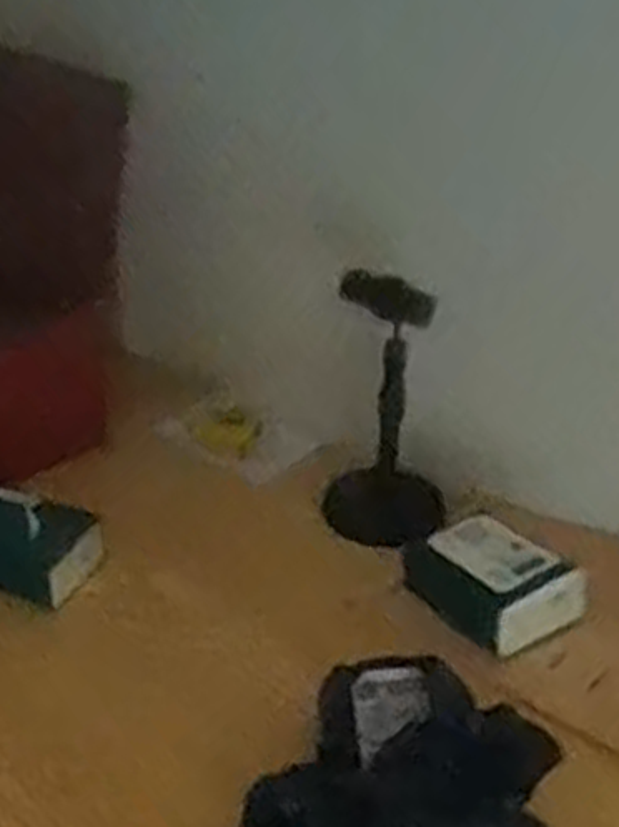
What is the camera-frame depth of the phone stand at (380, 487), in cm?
100.4
